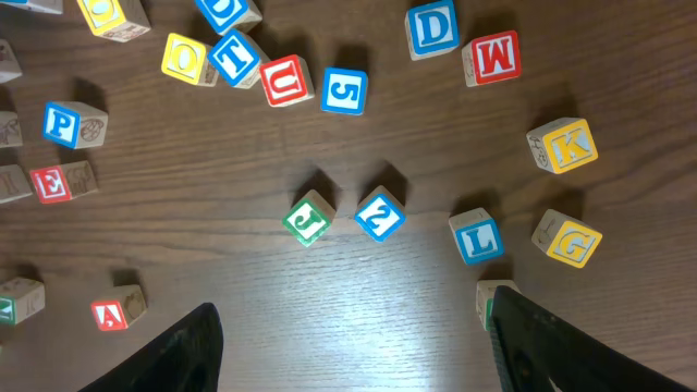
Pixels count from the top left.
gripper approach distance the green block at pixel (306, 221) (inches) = 6.8
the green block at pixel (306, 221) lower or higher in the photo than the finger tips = higher
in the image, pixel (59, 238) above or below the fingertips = above
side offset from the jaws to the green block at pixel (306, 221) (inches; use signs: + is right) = -1.2
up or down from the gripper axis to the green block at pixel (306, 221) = down
